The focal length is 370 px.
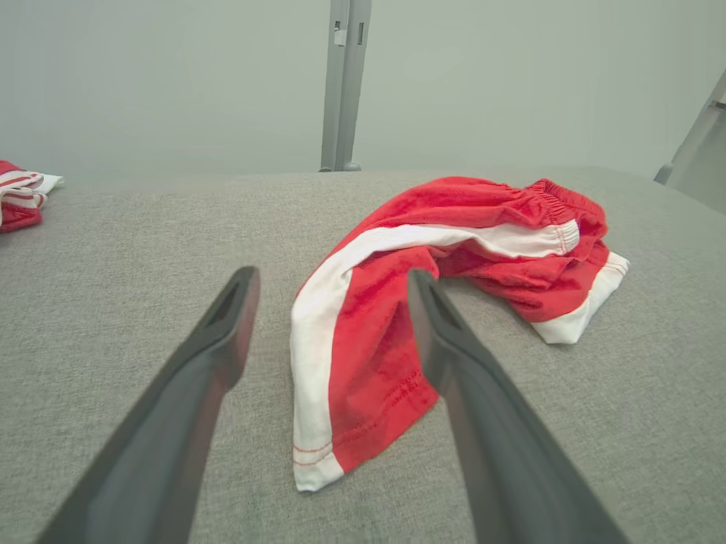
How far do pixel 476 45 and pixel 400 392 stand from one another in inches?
29.77

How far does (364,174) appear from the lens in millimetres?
451

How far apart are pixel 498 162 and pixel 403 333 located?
82.7cm

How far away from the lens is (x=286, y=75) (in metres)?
0.626

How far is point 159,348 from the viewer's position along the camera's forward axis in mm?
201

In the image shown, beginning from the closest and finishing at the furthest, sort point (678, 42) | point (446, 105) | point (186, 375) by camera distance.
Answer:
point (186, 375)
point (446, 105)
point (678, 42)

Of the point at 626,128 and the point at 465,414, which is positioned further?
the point at 626,128

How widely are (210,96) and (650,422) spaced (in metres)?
0.689

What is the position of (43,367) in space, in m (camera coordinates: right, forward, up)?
(-0.173, 0.179, -0.053)

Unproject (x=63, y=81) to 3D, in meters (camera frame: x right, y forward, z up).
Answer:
(-0.467, 0.507, 0.300)

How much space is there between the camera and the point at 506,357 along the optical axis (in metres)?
0.238

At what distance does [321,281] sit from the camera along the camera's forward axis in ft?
0.655

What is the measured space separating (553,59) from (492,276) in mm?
771

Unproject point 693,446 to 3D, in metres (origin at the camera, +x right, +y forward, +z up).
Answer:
(0.184, 0.219, -0.097)

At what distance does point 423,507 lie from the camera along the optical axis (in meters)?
0.169

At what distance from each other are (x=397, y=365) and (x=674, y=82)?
1.170m

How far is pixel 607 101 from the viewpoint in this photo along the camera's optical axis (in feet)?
2.987

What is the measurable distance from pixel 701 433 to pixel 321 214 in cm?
29.8

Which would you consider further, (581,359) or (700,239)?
(700,239)

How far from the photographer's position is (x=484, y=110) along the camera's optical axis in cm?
81.8

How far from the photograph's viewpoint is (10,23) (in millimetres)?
442

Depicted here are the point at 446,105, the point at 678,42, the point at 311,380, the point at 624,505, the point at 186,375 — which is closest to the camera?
the point at 186,375

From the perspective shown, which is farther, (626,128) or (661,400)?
(626,128)
